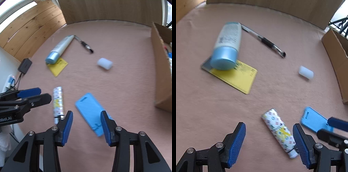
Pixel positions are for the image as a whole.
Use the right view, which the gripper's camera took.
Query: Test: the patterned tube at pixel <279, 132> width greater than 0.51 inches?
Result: yes
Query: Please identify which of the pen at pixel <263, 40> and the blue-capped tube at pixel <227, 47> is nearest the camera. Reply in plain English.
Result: From the camera's viewpoint, the closer of the pen at pixel <263, 40> and the blue-capped tube at pixel <227, 47> is the blue-capped tube.
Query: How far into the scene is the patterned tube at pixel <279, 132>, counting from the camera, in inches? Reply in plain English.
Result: The z-distance from the camera to the patterned tube at pixel <279, 132> is 5.7 inches.
